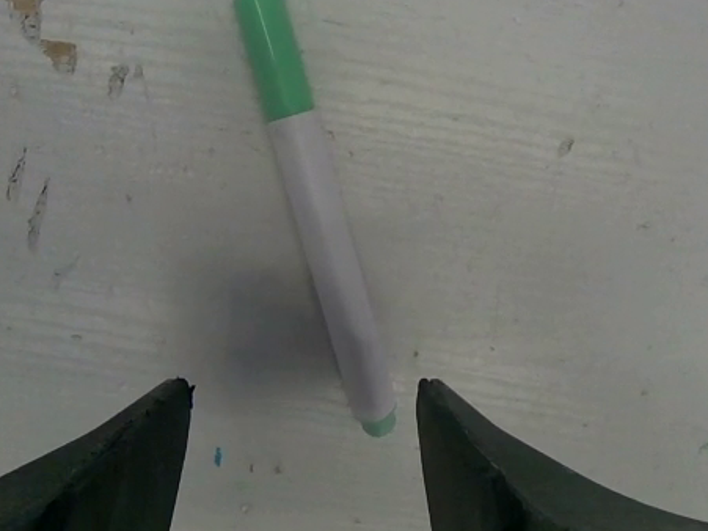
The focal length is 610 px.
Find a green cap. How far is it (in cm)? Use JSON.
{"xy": [261, 10], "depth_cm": 14.7}
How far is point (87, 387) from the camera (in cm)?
17.3
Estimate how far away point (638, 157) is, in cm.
17.0
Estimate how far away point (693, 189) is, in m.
0.17
